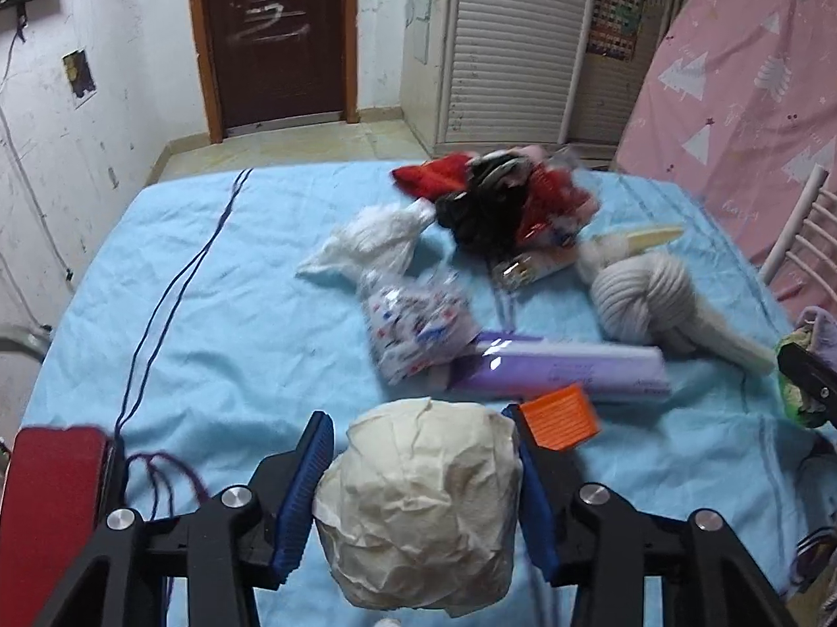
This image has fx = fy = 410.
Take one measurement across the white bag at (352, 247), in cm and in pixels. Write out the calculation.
True span ≈ 7.6 cm
Edge pixels: (305, 259), (424, 231)
Span in pixels = √((424 - 305)² + (259 - 231)²) = 122 px
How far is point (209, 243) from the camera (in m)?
0.262
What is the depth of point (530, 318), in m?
0.232
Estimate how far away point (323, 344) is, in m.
0.210
